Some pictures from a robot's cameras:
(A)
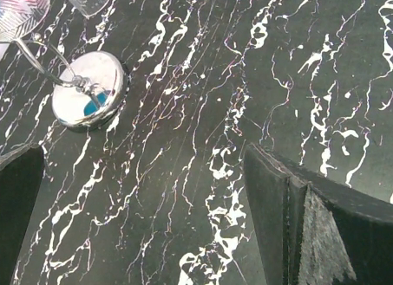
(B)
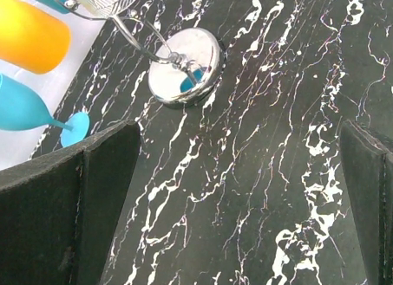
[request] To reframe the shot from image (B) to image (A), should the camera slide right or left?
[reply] Right.
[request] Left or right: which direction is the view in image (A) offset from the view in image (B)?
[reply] Right.
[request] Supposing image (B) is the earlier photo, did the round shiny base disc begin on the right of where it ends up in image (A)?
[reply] Yes.
